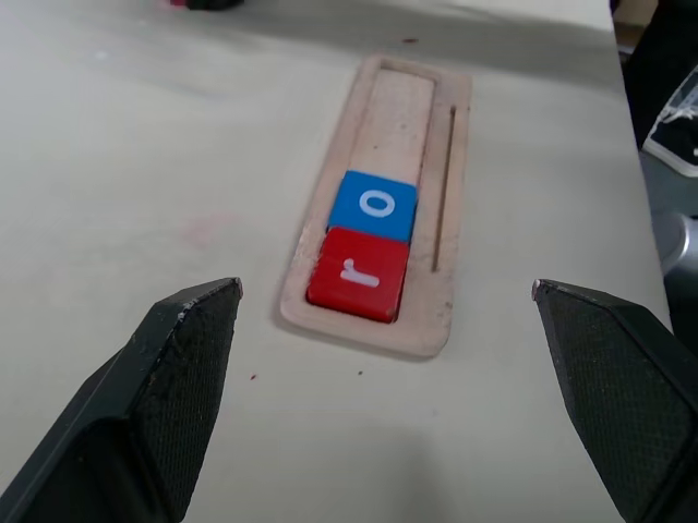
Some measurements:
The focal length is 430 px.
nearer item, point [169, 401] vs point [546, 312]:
point [169, 401]
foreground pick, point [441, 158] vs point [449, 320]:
point [449, 320]
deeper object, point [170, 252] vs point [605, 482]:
point [170, 252]
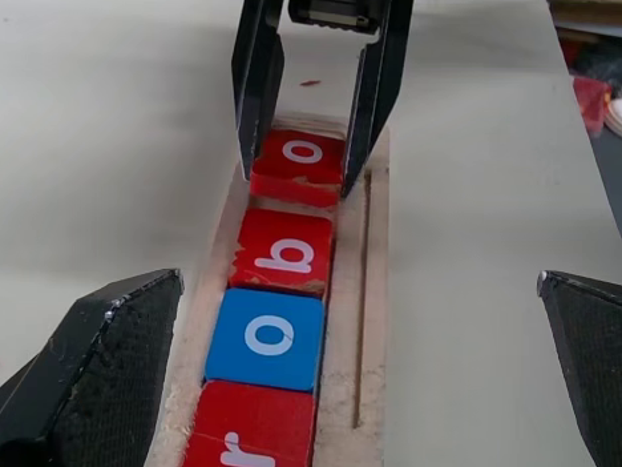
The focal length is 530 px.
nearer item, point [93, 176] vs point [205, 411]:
point [205, 411]
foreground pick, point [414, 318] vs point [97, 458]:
point [97, 458]
